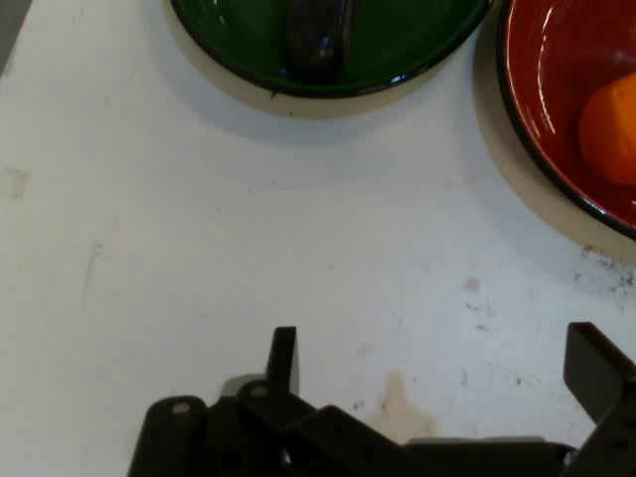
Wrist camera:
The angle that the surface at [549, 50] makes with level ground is 14°.
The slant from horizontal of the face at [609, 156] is 76°.
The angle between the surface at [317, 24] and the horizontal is 4°.
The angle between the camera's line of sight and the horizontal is 77°.
